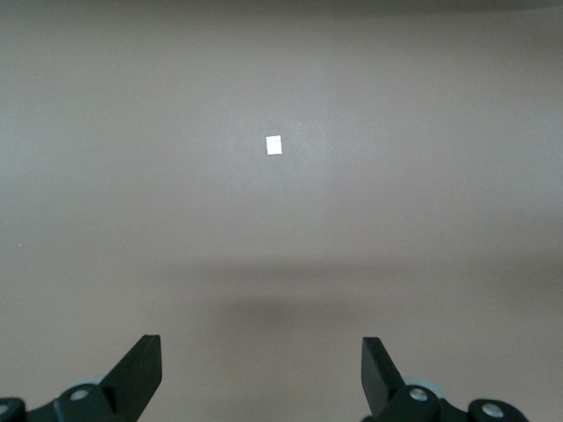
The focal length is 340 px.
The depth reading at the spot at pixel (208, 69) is 21.7 inches.
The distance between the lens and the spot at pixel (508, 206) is 22.3 inches.
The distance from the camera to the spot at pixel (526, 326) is 23.0 inches.
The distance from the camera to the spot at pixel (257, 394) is 23.8 inches.
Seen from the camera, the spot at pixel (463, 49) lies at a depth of 21.3 inches.
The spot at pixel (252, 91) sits 21.8 inches from the camera.
